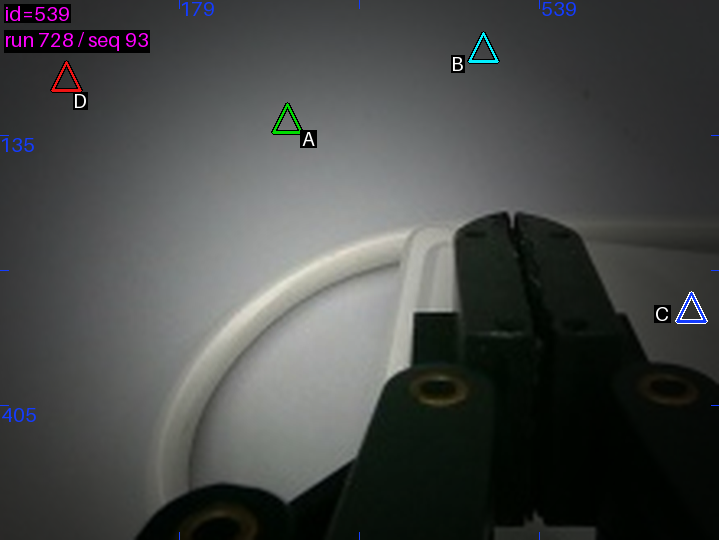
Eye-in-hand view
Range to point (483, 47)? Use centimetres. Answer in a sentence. It's 18.2cm away.
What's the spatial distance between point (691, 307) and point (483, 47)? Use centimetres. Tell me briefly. About 10.0cm apart.
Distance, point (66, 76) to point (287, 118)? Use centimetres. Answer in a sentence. They're about 6.3cm apart.
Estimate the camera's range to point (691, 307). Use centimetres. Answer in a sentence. Point (691, 307) sits about 10.9cm away.
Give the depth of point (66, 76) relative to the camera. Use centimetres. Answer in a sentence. The camera is 19.4cm from point (66, 76).
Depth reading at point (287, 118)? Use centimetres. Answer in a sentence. The depth is 17.7cm.
